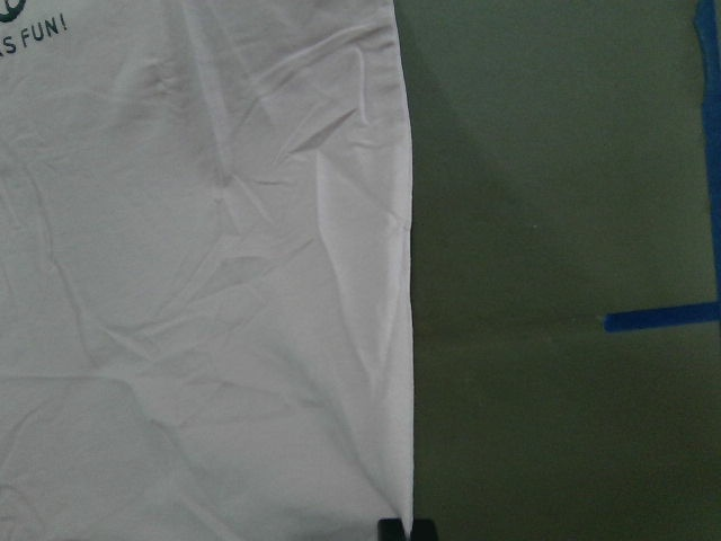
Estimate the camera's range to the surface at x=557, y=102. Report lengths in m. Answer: 0.261
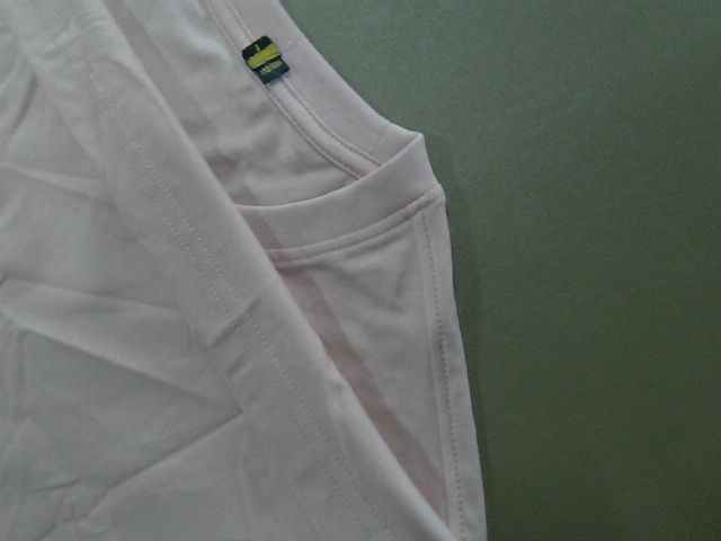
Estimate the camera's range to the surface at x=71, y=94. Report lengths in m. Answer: 0.202
